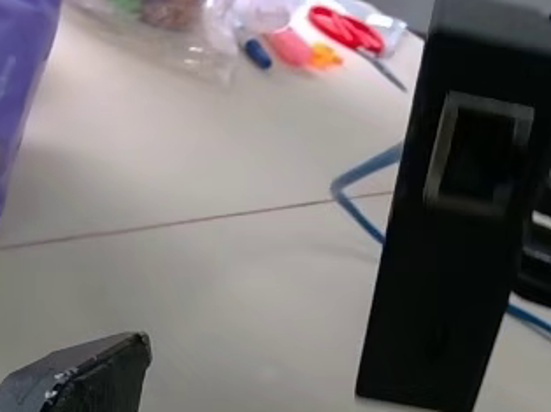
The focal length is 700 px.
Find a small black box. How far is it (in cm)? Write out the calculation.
Pixel: (493, 90)
Edges: (394, 190), (526, 220)
Size in the image = sqrt((526 - 394)^2 + (220 - 190)^2) = 135 px
Actual size: about 2.2 cm
Depth = focal length * actual size / size in the image = 700 * 2.2 / 135 = 11.4 cm
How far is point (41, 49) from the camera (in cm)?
24.3
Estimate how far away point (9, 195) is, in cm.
26.6
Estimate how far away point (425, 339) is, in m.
0.130
